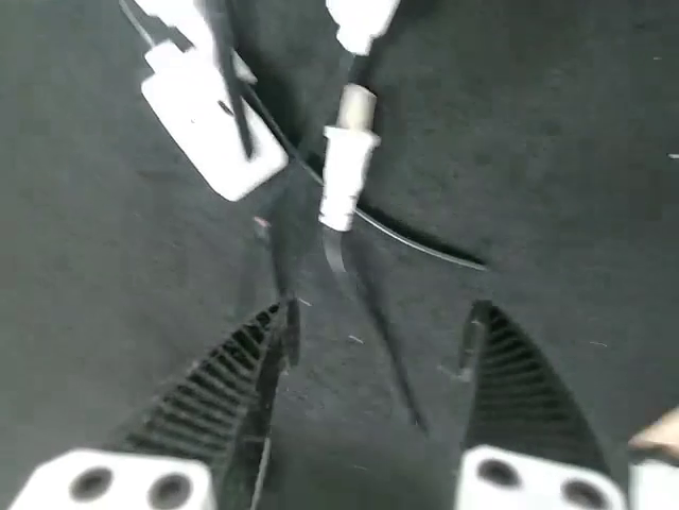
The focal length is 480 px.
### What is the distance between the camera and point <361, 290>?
It's about 219 millimeters away.

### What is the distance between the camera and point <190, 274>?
It's about 233 millimeters away.

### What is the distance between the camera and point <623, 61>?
It's about 164 millimeters away.

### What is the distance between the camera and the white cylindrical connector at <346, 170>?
It's about 189 millimeters away.

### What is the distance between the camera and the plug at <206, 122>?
It's about 181 millimeters away.

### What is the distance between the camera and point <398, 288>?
It's about 216 millimeters away.

